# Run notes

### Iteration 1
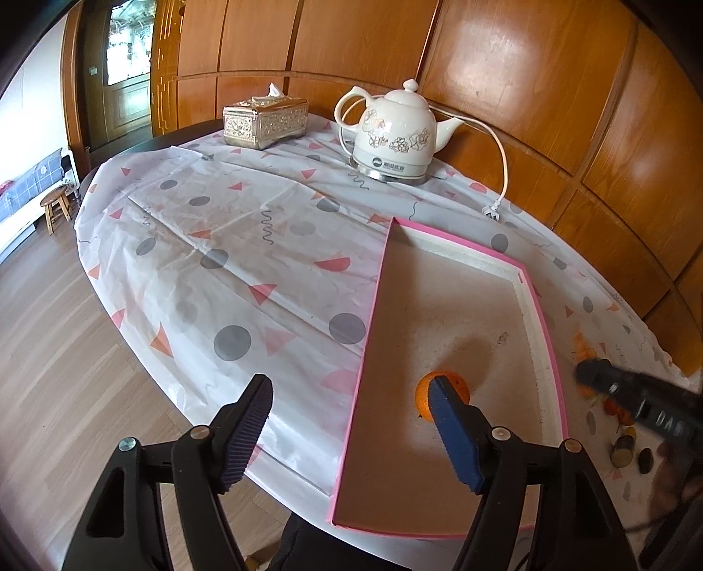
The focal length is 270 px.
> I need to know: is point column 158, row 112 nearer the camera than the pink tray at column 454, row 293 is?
No.

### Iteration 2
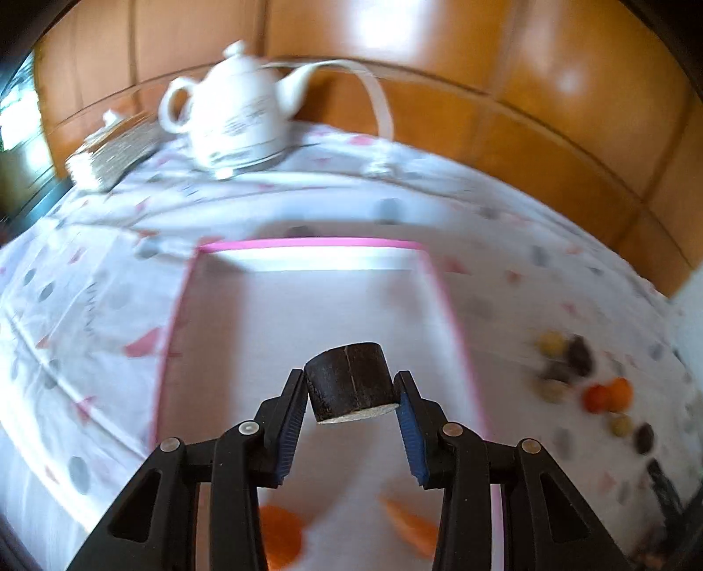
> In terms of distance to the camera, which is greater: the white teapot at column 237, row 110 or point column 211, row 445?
The white teapot at column 237, row 110.
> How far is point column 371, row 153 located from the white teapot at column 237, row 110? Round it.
Approximately 21 centimeters.
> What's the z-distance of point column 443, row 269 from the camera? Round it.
Approximately 25 centimeters.
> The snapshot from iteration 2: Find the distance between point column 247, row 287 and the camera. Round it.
Approximately 20 centimeters.
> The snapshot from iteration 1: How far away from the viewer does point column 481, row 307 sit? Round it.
Approximately 27 centimeters.

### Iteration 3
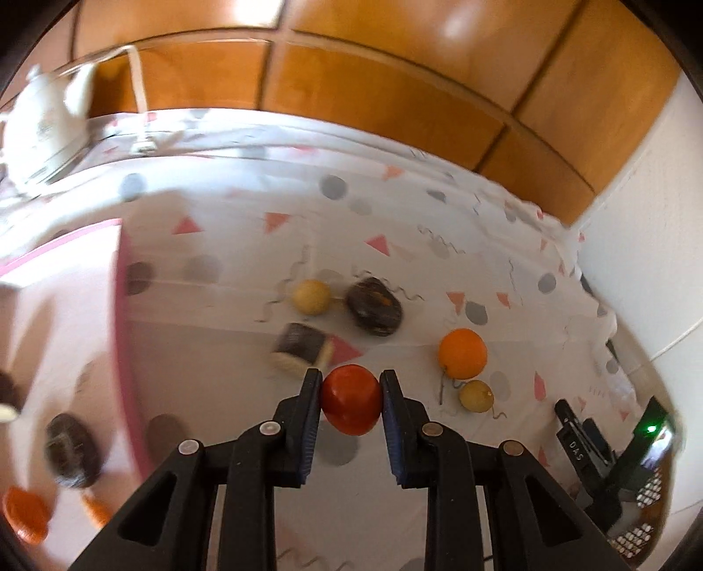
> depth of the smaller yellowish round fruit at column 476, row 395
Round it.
Approximately 18 centimeters.
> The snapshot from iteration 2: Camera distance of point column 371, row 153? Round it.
Approximately 37 centimeters.
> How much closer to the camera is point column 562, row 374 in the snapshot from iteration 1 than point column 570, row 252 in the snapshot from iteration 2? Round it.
5 centimeters.
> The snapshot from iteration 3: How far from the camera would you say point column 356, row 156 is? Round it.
Approximately 27 centimeters.
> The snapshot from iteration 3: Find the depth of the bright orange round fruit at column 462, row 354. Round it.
Approximately 18 centimeters.
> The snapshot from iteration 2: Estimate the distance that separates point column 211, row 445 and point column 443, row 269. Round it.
Approximately 24 centimeters.
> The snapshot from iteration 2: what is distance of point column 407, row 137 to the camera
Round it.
Approximately 37 centimeters.
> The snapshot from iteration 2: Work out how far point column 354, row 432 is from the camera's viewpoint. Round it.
Approximately 15 centimeters.
